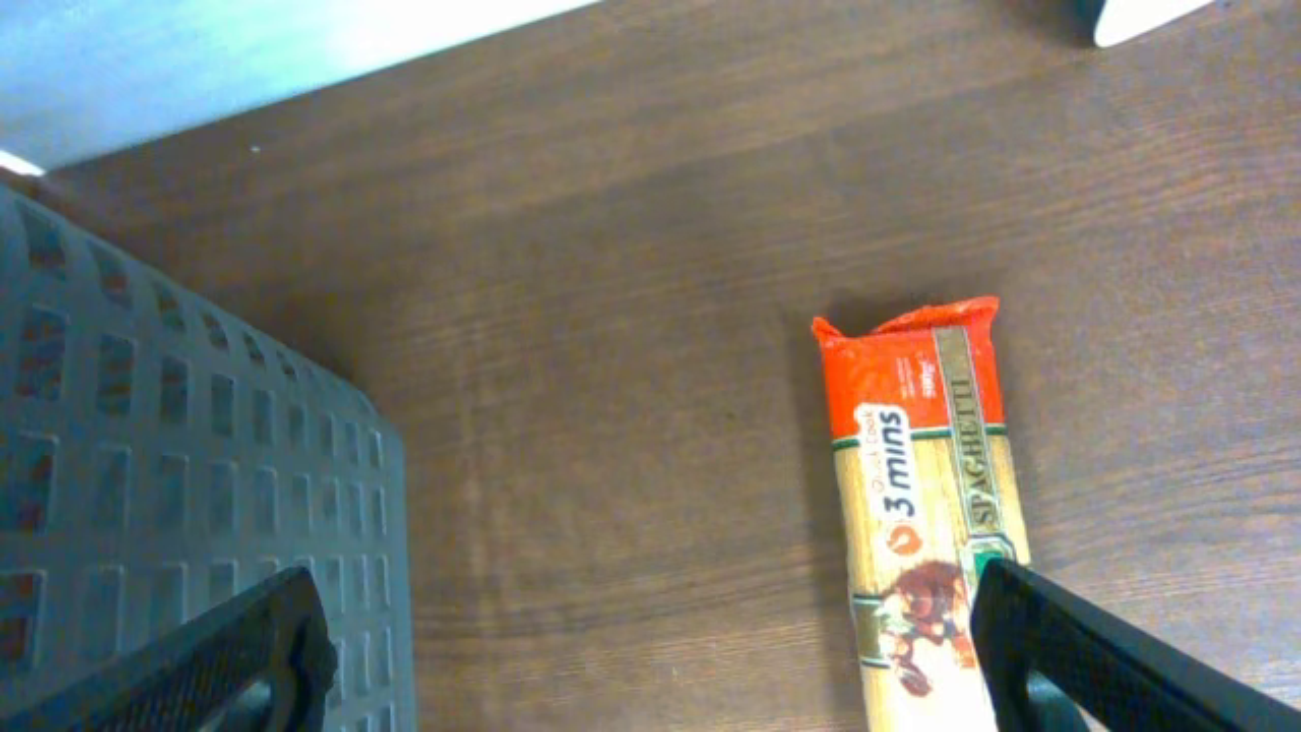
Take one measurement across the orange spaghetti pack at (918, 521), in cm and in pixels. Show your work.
Real span: about 8.0 cm
Endpoints: (847, 531), (1018, 509)
Span in the image = sqrt((1018 - 847)^2 + (531 - 509)^2) = 172 px
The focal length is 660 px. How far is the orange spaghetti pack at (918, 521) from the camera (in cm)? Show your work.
Depth = focal length * real span / span in the image = 660 * 8.0 / 172 = 30.7 cm
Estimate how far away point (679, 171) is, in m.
0.42
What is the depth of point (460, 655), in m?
0.38
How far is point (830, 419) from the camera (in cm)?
36.7
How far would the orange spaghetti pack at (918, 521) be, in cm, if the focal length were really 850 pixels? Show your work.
Depth = focal length * real span / span in the image = 850 * 8.0 / 172 = 39.5 cm
